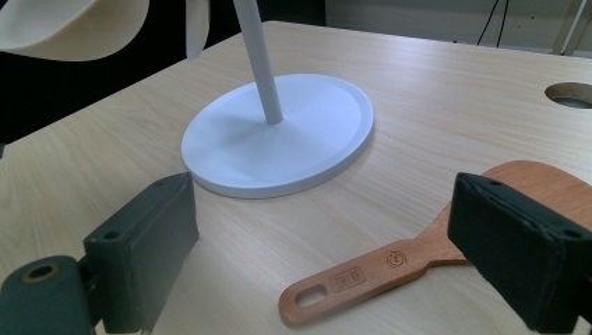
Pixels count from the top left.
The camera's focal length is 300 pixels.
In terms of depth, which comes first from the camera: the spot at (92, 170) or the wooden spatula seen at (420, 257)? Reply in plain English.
It looks like the wooden spatula seen at (420, 257) is nearer.
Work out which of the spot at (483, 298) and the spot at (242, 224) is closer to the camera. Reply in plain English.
Going with the spot at (483, 298).
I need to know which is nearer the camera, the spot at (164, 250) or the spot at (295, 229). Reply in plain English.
The spot at (164, 250).
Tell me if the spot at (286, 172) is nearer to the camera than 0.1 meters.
no
